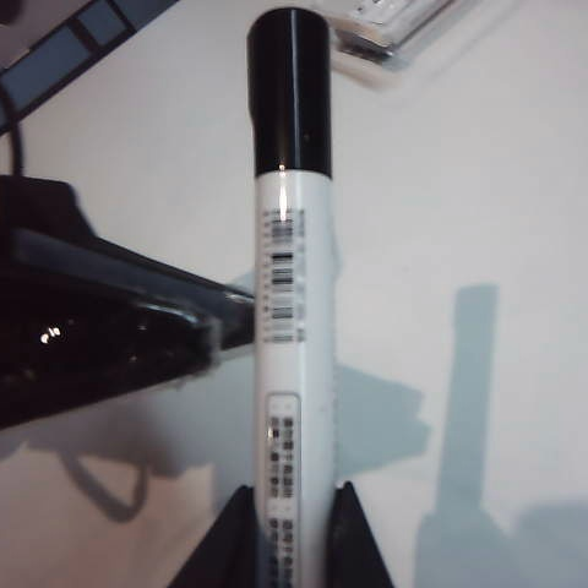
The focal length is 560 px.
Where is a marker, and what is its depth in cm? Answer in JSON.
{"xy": [289, 37], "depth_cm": 10.0}
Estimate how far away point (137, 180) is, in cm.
43.1
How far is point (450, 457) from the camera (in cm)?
19.7
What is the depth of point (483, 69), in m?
0.329
